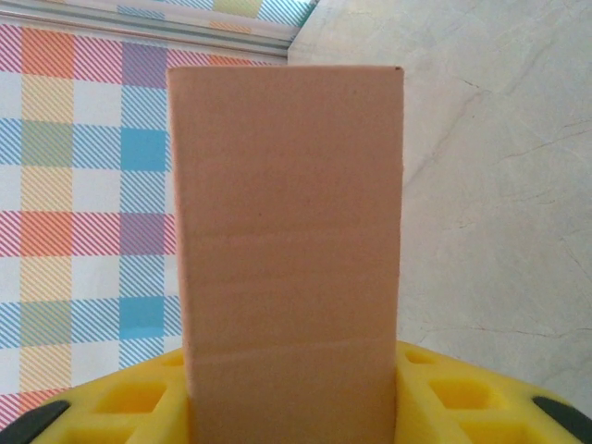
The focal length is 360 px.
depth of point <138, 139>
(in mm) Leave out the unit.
744
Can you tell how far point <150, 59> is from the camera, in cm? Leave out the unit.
75.1
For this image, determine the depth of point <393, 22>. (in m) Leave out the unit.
0.394
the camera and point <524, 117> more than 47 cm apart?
No.
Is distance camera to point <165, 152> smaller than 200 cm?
Yes.
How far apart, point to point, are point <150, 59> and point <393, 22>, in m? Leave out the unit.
0.553
